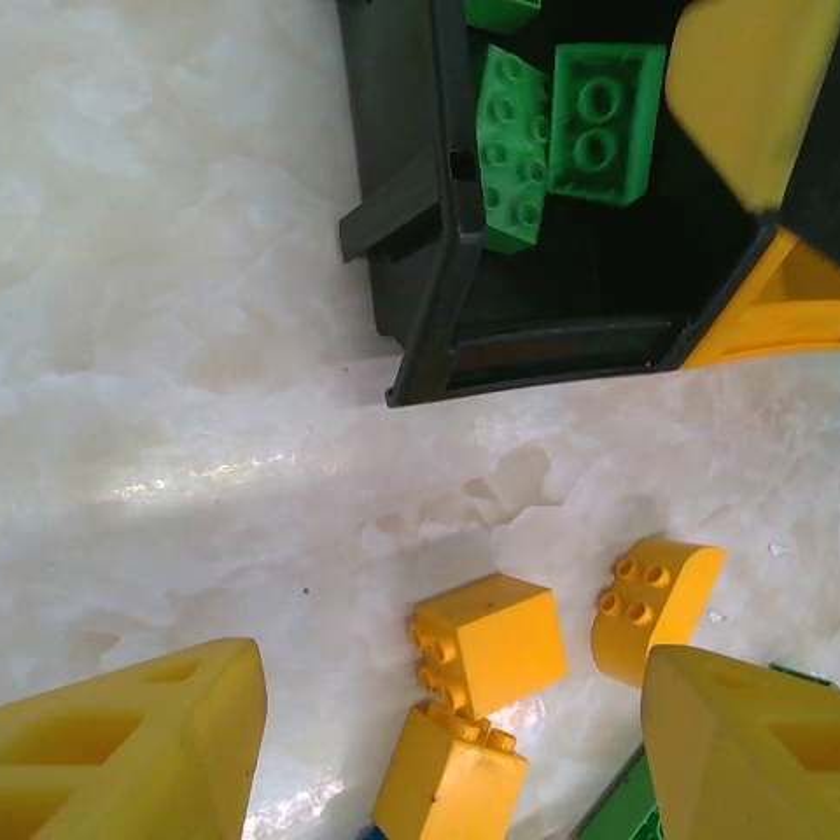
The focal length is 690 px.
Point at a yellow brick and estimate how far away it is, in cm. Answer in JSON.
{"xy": [485, 637], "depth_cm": 22.1}
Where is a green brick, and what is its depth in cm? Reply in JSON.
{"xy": [606, 83], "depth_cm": 22.3}
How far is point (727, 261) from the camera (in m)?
0.229
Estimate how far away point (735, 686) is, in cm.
7.8
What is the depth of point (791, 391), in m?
0.348
